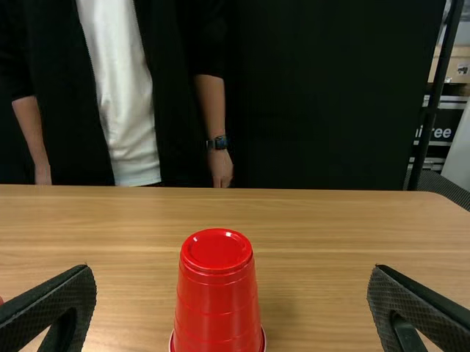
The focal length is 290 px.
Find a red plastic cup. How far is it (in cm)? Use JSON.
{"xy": [217, 306], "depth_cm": 22.4}
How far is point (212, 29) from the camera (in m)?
0.624
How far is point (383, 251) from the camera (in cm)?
43.2
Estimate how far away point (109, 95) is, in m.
0.622
